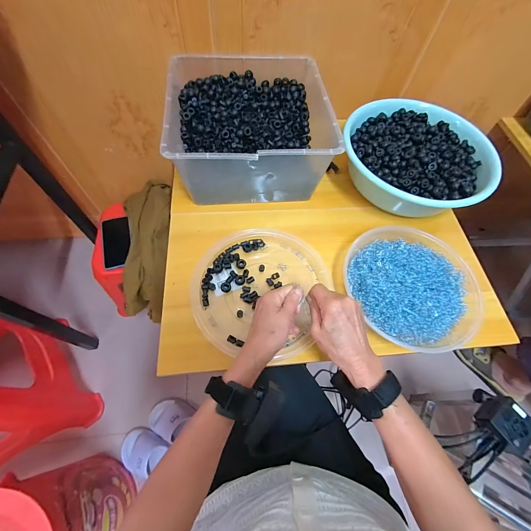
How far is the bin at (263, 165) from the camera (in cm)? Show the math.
Opposite edges: (160, 139), (343, 139)
Physical size across the line of sight ≈ 36.6 cm
Size in the image = 343 − 160 = 183 px
Focal length ≈ 270 px
Depth = focal length × physical size / size in the image = 270 × 36.6 / 183 = 54.0 cm
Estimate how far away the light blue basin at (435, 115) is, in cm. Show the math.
Opposite edges: (348, 157), (500, 158)
Physical size across the line of sight ≈ 32.1 cm
Size in the image = √((500 − 348)² + (158 − 157)²) = 152 px
Depth = focal length × physical size / size in the image = 270 × 32.1 / 152 = 57.0 cm
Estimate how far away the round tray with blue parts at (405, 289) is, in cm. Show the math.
Opposite edges: (345, 290), (480, 290)
Physical size across the line of sight ≈ 23.7 cm
Size in the image = 480 − 345 = 135 px
Depth = focal length × physical size / size in the image = 270 × 23.7 / 135 = 47.4 cm
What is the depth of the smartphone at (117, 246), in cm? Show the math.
Opposite edges: (114, 218), (117, 267)
Physical size across the line of sight ≈ 13.8 cm
Size in the image = √((117 − 114)² + (267 − 218)²) = 49 px
Depth = focal length × physical size / size in the image = 270 × 13.8 / 49 = 76.0 cm
